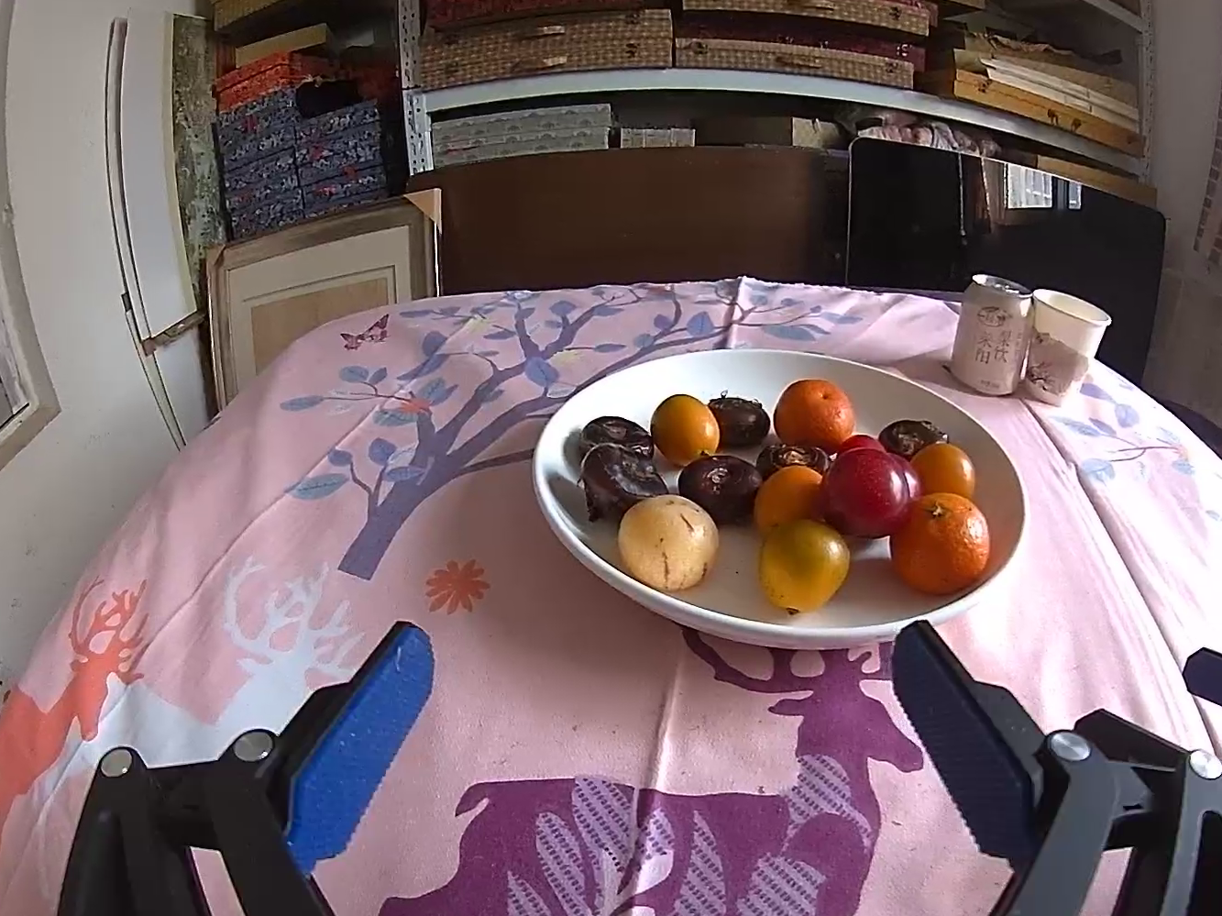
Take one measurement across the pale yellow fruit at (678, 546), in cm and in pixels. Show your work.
Actual size ≈ 4.1 cm
Edge pixels: (621, 521), (713, 562)
Size in the image = √((713 - 621)² + (562 - 521)²) = 101 px
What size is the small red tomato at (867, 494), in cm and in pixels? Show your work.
Actual size ≈ 3.5 cm
Edge pixels: (867, 450), (867, 536)
Size in the image = 536 - 450 = 86 px
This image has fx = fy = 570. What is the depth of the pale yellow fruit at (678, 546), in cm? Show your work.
Depth = focal length × actual size / size in the image = 570 × 4.1 / 101 = 23.1 cm
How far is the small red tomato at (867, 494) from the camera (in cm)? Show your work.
Depth = focal length × actual size / size in the image = 570 × 3.5 / 86 = 23.2 cm
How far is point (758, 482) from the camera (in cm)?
27.3
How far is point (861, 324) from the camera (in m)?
0.521
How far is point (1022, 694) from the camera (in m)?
0.189
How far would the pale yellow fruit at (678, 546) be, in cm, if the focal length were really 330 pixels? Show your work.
Depth = focal length × actual size / size in the image = 330 × 4.1 / 101 = 13.4 cm
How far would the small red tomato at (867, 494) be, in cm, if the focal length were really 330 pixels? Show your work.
Depth = focal length × actual size / size in the image = 330 × 3.5 / 86 = 13.4 cm
